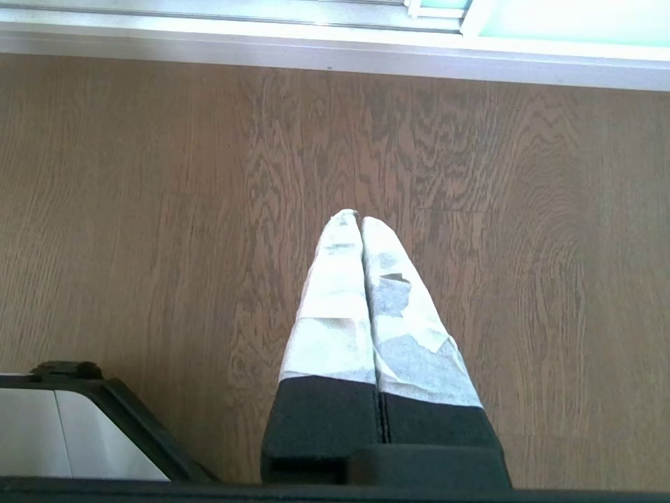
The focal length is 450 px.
Q: Camera distance of pixel (x=528, y=226) (millimetres)? Format: JSON
A: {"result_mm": 722}
Q: Less than 370 millimeters between the lens and pixel (x=524, y=61)? Format: JSON
A: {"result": false}
Q: Please tell me the depth of pixel (x=69, y=84) as seen from the camera. In millimetres, please. Format: JSON
A: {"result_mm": 726}
Q: Pixel (x=632, y=46) is how far from the camera (millimetres)? Format: JSON
A: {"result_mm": 681}
Q: What distance separates pixel (x=436, y=194) from the camera (millimetres)? Format: JSON
A: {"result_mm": 723}
